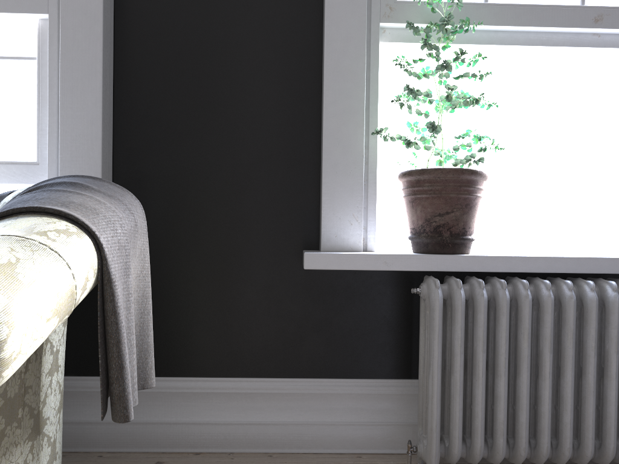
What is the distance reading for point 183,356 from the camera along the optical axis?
7.96ft

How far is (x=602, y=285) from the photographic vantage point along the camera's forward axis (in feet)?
7.05

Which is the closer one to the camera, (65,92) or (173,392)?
(65,92)

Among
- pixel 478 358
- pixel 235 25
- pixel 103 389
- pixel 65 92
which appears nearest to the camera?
pixel 103 389

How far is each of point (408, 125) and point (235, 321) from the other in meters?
1.17

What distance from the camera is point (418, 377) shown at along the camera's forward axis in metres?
2.46

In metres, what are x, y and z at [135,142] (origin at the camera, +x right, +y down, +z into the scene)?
(-0.78, -0.45, 2.40)

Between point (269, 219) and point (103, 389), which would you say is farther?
point (269, 219)

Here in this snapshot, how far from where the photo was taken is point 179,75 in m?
2.40

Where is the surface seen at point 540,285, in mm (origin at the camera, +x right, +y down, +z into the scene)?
(915, 170, 2127)

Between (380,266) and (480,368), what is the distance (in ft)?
1.81

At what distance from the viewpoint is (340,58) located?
7.47 ft

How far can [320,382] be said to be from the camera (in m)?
2.44

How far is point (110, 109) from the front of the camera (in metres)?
2.36

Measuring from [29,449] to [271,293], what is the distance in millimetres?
1302

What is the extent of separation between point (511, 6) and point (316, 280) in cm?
147

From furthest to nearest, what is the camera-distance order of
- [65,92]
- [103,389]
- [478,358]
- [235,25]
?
[235,25]
[65,92]
[478,358]
[103,389]

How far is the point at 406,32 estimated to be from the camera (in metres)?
2.37

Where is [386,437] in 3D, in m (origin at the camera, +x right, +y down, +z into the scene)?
(0.35, 0.88, 2.41)

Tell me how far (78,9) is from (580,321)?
8.01ft

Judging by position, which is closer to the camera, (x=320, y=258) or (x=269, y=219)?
(x=320, y=258)

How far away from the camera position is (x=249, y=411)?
7.93 feet

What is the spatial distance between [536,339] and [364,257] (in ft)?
2.55
